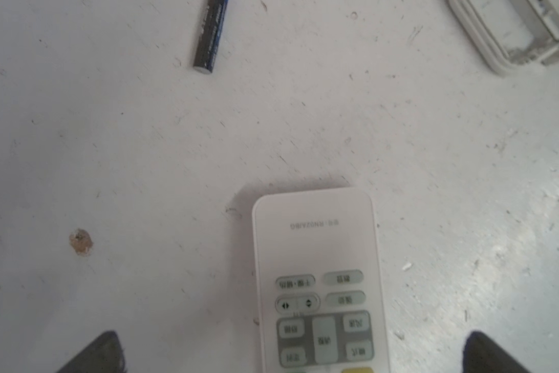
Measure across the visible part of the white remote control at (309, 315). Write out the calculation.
True size ≈ 5.3 cm
Edges: (259, 320), (383, 308)
Size in the image = √((383 - 259)² + (320 - 308)²) = 125 px
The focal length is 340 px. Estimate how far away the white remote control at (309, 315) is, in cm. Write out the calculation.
Distance = focal length · true size / size in the image = 340 · 5.3 / 125 = 14.4 cm
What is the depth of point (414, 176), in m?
0.169
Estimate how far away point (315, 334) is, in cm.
14.8
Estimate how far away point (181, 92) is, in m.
0.179
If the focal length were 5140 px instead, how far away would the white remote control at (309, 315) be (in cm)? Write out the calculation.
Distance = focal length · true size / size in the image = 5140 · 5.3 / 125 = 217.9 cm
